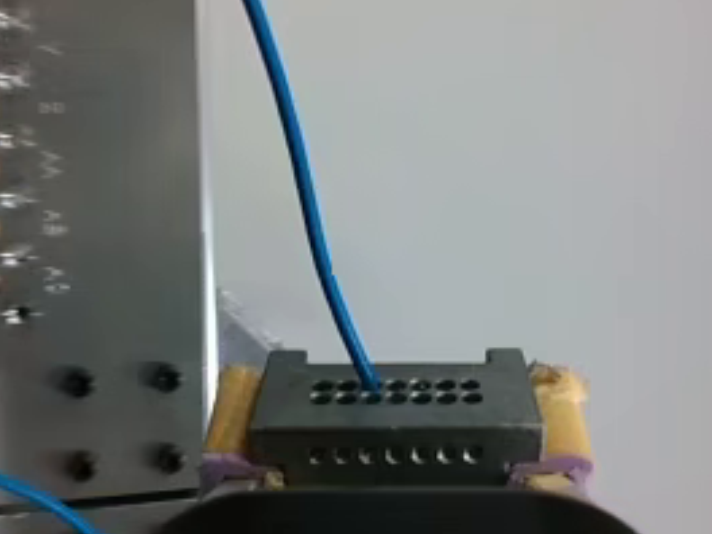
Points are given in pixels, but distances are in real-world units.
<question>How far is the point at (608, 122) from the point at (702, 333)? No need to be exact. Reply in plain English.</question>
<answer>Measured point to point, the point at (608, 122) and the point at (702, 333) are 0.11 m apart.</answer>
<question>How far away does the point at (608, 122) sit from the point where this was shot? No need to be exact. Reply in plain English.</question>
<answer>Measured from the camera, the point at (608, 122) is 0.36 m away.</answer>
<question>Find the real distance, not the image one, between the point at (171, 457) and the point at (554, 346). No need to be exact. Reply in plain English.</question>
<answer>The estimated distance from the point at (554, 346) to the point at (171, 457) is 0.18 m.</answer>
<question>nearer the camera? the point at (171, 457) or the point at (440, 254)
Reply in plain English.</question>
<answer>The nearer to the camera, of the point at (171, 457) and the point at (440, 254), is the point at (171, 457).</answer>
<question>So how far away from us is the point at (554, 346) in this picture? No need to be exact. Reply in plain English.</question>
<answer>The point at (554, 346) sits 0.37 m from the camera.</answer>
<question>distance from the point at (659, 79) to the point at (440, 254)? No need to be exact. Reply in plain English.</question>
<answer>Straight-line distance, the point at (659, 79) to the point at (440, 254): 0.13 m.</answer>
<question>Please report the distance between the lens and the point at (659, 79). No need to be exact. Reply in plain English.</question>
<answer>The range from the camera to the point at (659, 79) is 0.37 m.</answer>
